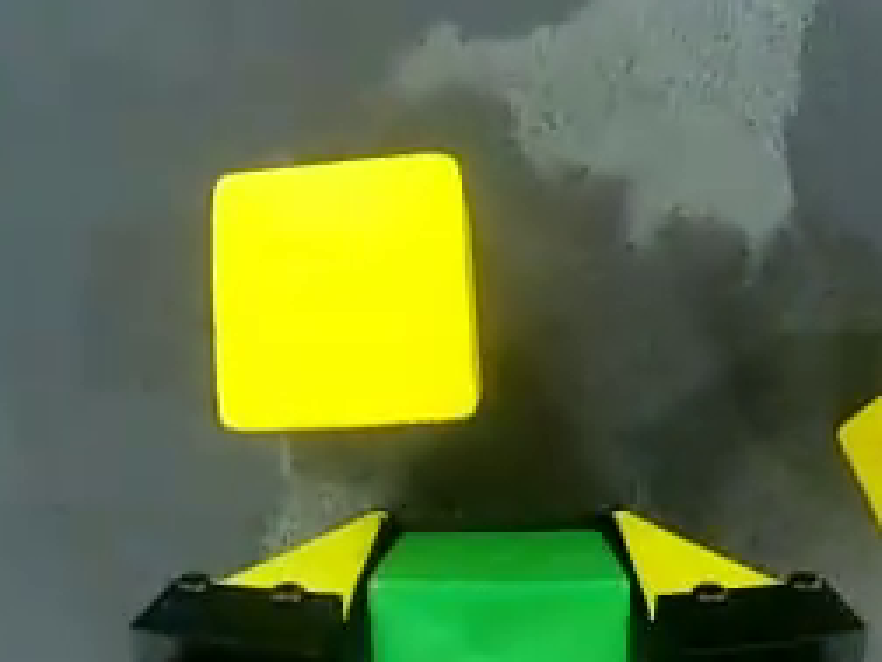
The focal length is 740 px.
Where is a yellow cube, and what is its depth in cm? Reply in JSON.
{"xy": [344, 260], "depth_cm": 7.8}
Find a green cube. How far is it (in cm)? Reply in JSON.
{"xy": [498, 628], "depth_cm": 7.8}
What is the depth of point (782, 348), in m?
0.106
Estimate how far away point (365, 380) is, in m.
0.077
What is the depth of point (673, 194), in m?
0.109
